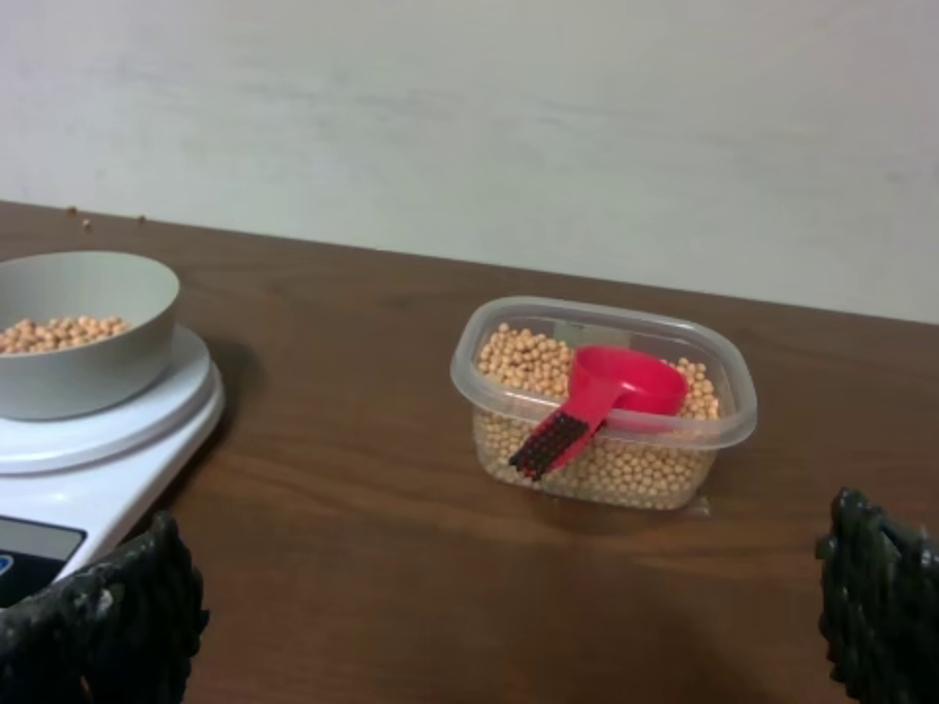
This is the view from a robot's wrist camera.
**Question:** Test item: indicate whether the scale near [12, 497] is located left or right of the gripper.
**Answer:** left

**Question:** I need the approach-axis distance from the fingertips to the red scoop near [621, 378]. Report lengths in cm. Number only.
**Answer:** 23.4

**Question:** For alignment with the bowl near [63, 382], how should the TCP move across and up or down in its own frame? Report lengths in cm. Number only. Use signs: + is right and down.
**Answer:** [-20.2, 6.5]

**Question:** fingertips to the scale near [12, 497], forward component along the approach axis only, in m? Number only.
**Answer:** 0.163

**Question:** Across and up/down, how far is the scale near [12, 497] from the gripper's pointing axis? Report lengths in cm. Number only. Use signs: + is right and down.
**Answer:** [-22.5, 11.3]

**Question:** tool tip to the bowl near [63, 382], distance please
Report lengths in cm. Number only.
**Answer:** 28.3

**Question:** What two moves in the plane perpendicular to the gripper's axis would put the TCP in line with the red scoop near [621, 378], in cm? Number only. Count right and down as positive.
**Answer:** [6.7, 8.6]

